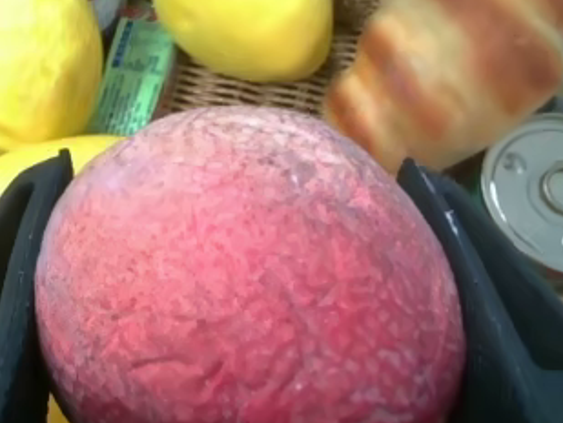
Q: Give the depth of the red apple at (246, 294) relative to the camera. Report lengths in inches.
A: 3.1
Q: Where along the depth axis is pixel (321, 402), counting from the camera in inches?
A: 3.0
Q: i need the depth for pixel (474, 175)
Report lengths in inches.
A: 9.5
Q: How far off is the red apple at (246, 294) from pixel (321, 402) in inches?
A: 0.7
